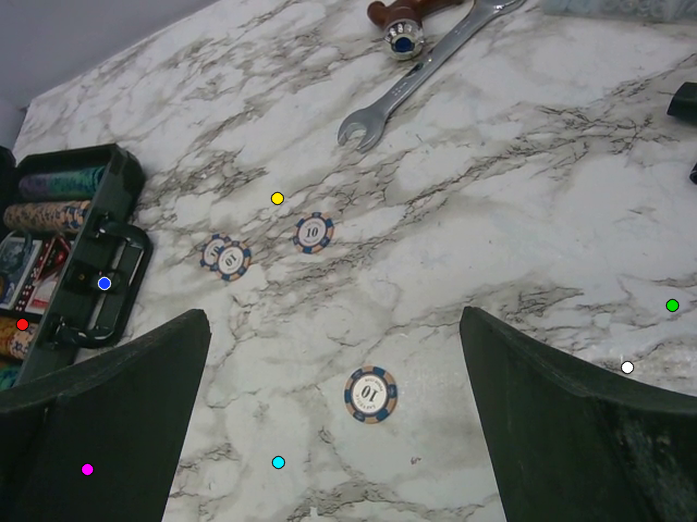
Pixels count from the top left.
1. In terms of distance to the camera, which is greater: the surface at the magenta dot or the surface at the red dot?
It's the surface at the red dot.
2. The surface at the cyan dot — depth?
Looks like 12.6 in.
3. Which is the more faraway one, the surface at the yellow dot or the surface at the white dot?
The surface at the yellow dot is further away.
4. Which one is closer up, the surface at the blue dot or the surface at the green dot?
The surface at the green dot is closer.
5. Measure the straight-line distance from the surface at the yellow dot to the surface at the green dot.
Looks like 12.9 in.
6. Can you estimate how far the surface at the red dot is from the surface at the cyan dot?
Looks like 13.6 in.
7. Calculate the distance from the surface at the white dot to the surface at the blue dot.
My estimate is 18.7 in.
